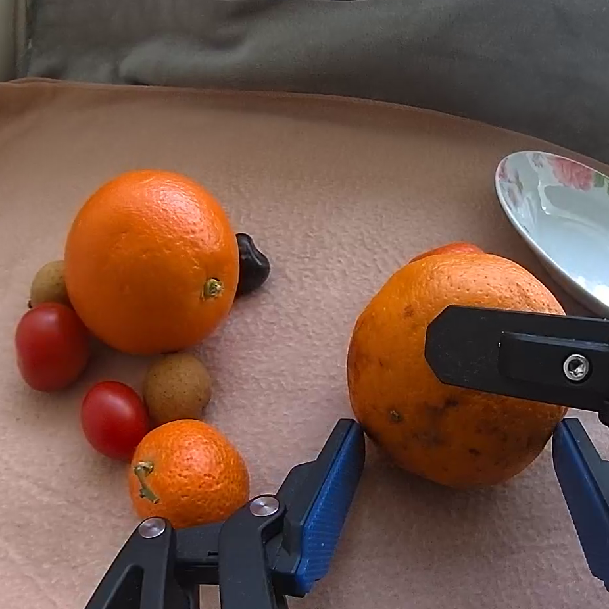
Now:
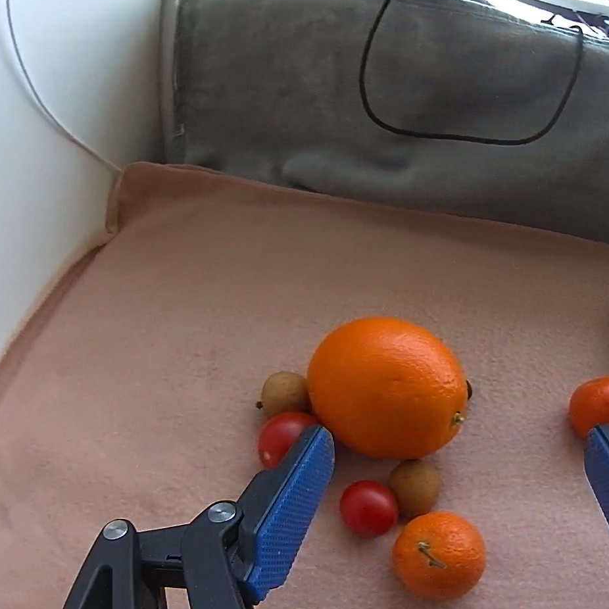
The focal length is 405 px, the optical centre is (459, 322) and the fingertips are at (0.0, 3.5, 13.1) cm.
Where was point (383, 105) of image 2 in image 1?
out of view
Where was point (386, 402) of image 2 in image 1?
[112, 265]
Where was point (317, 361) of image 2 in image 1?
[70, 235]
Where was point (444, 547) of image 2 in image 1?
[166, 470]
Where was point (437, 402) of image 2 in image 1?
[171, 259]
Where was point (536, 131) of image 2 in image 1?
out of view
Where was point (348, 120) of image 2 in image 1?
[183, 3]
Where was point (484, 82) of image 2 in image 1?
out of view
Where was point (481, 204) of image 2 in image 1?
[323, 76]
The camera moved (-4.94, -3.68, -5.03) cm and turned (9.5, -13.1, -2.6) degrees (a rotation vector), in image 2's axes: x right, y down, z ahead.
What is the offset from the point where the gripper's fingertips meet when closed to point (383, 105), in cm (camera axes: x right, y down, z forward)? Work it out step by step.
Match in image 1: out of view, so can't triangulate
Depth by eye ≈ 27.6 cm
Right of the camera ≈ -5.9 cm
Down from the camera ≈ -16.7 cm
Offset = (right, down, depth) − fingertips = (-5.9, -16.7, 27.6) − (0.0, 3.5, 13.1) = (-5.9, -20.2, 14.5) cm
Between the fingers? no
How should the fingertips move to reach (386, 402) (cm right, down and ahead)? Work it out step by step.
Match in image 1: (112, 265)
Lens distortion: too large to triangulate
Depth by eye ≈ 15.9 cm
Right of the camera = (x − centre x) × depth ÷ focal length = (386 − 459) × 15.9 ÷ 405 = -2.9 cm
Down from the camera = (y − centre y) × depth ÷ focal length = (402 − 322) × 15.9 ÷ 405 = 3.1 cm
Offset = (right, down, depth) − fingertips = (-2.9, 3.1, 15.9) − (0.0, 3.5, 13.1) = (-2.9, -0.4, 2.8) cm
Between the fingers? no
